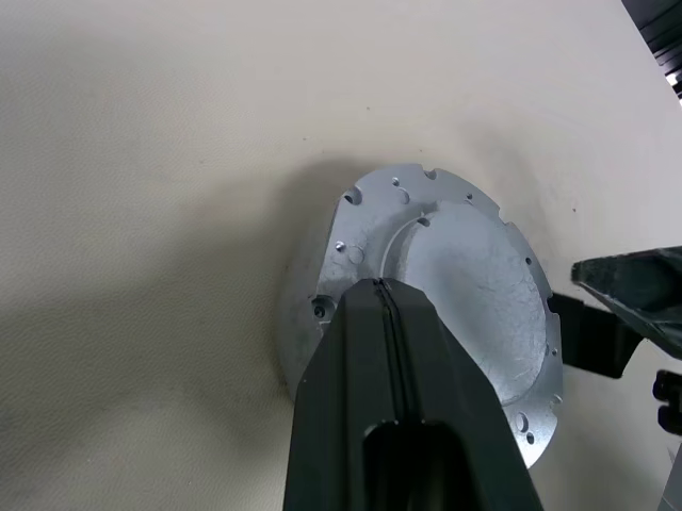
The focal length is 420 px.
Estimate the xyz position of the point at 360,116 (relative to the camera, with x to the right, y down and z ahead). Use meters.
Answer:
(0.008, -0.061, 0.181)

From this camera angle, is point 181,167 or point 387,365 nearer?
point 387,365

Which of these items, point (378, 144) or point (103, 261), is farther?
point (378, 144)

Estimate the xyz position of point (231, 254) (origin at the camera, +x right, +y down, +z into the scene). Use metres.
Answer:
(-0.034, 0.000, 0.130)

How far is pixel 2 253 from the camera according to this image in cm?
9.7

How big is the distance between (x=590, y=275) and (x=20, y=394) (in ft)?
0.555

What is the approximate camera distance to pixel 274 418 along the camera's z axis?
0.395 ft

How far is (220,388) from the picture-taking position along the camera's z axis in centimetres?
11.5

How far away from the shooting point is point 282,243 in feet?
0.461

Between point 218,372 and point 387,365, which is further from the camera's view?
point 218,372

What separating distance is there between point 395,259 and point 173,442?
0.244 feet

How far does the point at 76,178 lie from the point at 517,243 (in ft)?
0.455

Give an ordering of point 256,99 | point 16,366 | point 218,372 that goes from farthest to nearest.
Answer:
point 256,99 → point 218,372 → point 16,366

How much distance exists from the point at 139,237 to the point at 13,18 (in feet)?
0.232

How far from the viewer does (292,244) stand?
142mm

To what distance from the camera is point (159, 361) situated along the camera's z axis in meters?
0.109

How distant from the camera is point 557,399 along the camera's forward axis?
132 millimetres

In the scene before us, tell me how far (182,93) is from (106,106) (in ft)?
0.082

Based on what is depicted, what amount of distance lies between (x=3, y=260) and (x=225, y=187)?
0.202ft

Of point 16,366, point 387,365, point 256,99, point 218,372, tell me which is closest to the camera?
point 387,365

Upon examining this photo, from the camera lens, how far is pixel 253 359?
12.3 centimetres

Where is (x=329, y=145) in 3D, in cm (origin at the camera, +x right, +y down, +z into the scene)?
(-0.5, -4.4, 16.6)

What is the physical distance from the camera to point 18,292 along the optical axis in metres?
0.097
